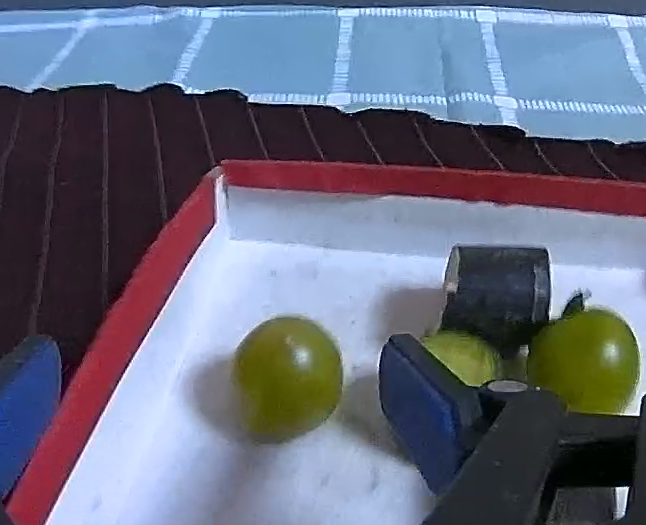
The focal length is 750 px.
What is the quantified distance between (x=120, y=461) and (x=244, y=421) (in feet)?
0.121

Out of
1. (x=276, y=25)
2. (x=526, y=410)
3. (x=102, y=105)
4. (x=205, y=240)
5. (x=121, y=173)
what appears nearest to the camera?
(x=526, y=410)

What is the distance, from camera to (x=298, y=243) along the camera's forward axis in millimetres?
278

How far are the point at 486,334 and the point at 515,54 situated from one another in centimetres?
25.9

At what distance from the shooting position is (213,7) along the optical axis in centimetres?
49.1

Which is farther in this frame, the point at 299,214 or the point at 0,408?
the point at 299,214

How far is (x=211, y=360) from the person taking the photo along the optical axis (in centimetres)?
23.7

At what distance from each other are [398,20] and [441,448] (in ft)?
1.301

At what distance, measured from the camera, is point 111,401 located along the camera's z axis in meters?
0.198

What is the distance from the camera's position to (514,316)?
218 millimetres

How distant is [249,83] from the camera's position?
1.309ft

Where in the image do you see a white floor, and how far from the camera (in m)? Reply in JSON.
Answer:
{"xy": [163, 438], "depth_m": 0.213}

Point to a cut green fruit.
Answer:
[469, 355]

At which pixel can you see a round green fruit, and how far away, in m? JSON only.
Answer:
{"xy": [290, 377], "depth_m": 0.199}

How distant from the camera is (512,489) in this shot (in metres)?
0.080

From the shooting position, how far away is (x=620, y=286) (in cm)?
26.1

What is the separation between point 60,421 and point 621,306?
0.622 feet

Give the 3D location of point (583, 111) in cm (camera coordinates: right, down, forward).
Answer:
(14.1, -7.7, 37.8)

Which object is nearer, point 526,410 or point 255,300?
point 526,410

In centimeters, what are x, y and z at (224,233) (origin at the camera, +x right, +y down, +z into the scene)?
(-3.6, -1.1, 27.2)
